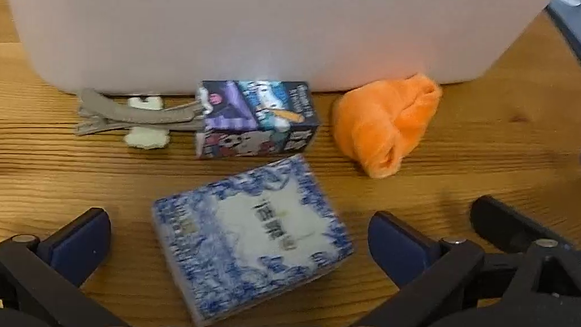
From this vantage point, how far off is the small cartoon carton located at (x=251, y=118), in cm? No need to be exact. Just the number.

17

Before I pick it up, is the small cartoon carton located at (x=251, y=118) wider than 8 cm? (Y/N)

N.

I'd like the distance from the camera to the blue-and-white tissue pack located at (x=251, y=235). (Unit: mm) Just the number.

143

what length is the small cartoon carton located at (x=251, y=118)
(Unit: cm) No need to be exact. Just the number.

5

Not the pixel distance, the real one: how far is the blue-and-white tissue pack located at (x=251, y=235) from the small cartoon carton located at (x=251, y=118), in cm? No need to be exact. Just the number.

5

